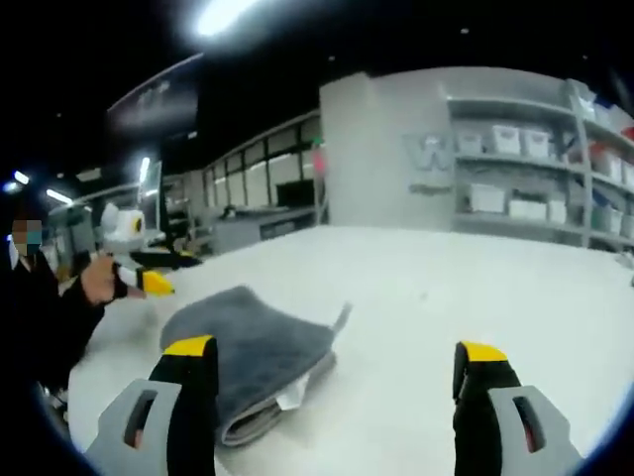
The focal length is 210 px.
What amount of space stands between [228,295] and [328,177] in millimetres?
2696

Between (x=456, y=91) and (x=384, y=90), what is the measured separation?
0.942 metres

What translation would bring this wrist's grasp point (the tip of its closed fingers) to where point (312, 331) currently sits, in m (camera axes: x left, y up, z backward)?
(0.029, -0.027, -0.067)

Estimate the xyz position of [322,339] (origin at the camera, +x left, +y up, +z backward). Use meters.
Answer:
(0.008, -0.085, -0.183)

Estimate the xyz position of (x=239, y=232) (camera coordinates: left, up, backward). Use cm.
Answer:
(105.3, 18.2, -223.8)

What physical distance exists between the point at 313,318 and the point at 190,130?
644 millimetres

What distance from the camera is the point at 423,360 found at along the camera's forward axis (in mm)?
197

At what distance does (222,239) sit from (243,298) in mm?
2496

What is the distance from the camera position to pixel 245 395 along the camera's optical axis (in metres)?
0.119

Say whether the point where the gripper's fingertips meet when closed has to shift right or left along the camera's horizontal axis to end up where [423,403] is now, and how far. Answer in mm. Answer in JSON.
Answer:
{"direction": "right", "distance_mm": 75}

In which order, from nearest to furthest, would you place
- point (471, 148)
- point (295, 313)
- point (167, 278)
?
point (295, 313), point (167, 278), point (471, 148)

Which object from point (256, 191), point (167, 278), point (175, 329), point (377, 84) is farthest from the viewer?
point (256, 191)

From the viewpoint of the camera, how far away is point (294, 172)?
3792mm

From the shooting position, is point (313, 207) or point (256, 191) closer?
point (313, 207)

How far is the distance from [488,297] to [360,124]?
2669 mm

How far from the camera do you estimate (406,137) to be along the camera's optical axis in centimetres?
218.1

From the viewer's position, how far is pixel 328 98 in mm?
2397

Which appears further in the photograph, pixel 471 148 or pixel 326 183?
pixel 326 183

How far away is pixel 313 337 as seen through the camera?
0.184 metres

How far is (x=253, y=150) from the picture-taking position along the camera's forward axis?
13.963 feet

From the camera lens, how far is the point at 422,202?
90.74 inches

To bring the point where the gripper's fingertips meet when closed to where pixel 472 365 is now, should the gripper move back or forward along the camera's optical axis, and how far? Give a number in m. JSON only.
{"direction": "back", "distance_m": 0.064}

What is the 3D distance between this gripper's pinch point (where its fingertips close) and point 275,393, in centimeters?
7.8

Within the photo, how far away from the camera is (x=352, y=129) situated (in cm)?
241.6

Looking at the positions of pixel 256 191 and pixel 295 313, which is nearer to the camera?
pixel 295 313

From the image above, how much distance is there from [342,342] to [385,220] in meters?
2.492

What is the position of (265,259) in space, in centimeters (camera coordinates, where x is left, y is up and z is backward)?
(20.3, -3.4, -63.3)
